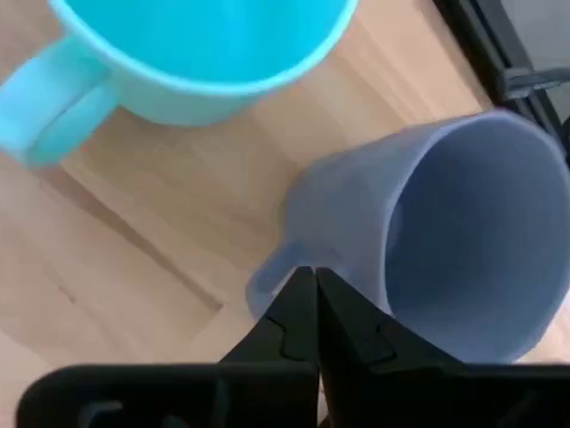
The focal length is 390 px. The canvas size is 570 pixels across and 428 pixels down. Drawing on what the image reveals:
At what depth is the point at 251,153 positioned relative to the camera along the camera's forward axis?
0.195 metres

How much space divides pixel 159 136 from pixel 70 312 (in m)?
0.117

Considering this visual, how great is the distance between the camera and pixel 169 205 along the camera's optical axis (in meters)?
0.184

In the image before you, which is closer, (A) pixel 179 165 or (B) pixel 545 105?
(A) pixel 179 165

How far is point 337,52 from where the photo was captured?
20.6 centimetres

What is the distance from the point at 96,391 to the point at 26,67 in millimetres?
87

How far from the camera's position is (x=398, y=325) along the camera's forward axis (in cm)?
7.1

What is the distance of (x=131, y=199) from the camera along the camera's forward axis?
0.178m

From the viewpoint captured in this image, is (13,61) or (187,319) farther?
(187,319)

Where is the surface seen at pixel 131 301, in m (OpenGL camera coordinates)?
(-0.091, -0.052, -0.228)

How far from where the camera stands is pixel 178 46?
0.583ft

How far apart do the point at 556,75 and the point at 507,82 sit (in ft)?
0.158

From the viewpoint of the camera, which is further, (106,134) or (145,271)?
(145,271)

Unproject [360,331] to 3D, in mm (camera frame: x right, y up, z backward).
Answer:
(14, -21, -69)

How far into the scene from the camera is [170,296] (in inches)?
9.35

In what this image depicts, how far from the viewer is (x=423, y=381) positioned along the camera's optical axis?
4.3 cm

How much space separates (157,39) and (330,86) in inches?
3.51
